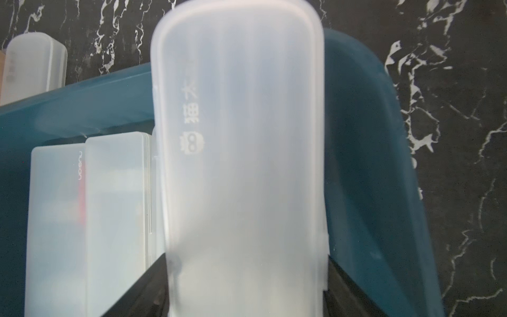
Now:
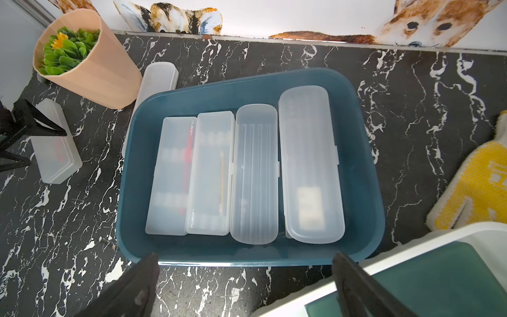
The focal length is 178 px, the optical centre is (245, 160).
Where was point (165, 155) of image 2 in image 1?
[44, 218]
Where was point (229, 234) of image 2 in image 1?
out of view
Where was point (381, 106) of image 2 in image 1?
[433, 96]
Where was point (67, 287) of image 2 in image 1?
out of view
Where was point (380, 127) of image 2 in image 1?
[428, 142]
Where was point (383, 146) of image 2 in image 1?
[432, 181]
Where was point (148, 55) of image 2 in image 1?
[18, 20]
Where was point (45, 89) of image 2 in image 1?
out of view
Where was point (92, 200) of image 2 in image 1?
out of view
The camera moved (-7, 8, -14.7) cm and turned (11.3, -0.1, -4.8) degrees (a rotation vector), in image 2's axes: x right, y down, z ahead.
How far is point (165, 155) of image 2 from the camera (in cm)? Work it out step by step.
Match in image 1: (44, 218)
Lens distortion: small
Corrected for the turn = (44, 218) rotated by (-11.3, 0.1, 4.8) degrees = (23, 241)
Parallax in x = 23 - 165 = -142 px
Pixels from centre = 23 - 245 = -222 px
Depth = (focal length * move right - pixels from centre * move ahead) / parallax = (178 * (-7) - (-222) * (-14.7)) / (-142) = (-1246 - 3263.4) / (-142) = -4509.4 / (-142) = 31.8 cm
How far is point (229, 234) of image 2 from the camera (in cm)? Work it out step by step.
Match in image 1: out of view, so can't triangulate
Estimated depth: about 27.3 cm
